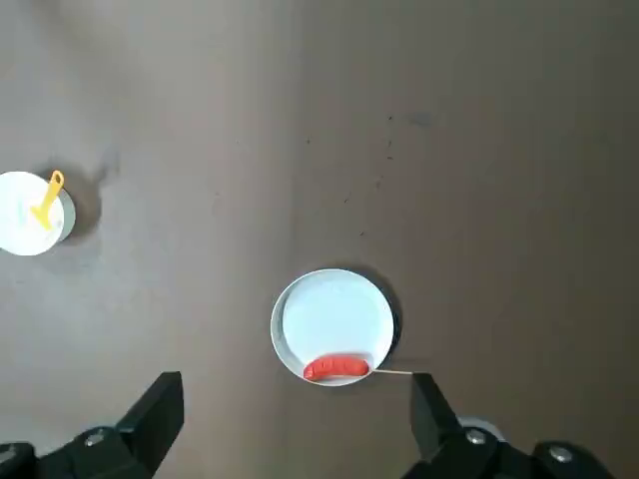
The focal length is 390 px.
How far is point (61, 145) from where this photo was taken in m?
0.57

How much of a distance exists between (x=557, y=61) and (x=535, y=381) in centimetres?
47.4

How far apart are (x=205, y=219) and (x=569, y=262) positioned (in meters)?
0.55

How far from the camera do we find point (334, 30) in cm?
54.0

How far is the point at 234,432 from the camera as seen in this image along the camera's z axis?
0.62 metres

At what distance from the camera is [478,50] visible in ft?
1.76

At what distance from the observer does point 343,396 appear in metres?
0.61

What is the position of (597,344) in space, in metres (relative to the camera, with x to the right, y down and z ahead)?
(0.423, 0.158, 0.585)

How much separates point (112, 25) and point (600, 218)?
0.76 metres

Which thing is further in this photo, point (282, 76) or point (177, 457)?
point (177, 457)

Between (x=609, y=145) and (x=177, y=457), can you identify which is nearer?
(x=609, y=145)

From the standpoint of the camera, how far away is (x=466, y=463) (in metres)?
0.09

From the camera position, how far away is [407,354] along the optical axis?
59.7 centimetres

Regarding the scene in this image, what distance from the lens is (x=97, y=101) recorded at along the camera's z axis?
56.3cm

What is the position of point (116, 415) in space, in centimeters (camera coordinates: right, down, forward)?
(-33.4, 28.5, 62.6)

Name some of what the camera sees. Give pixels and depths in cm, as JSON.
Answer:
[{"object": "flat white plate", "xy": [333, 310], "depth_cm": 58.8}]

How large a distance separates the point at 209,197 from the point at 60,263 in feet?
0.85
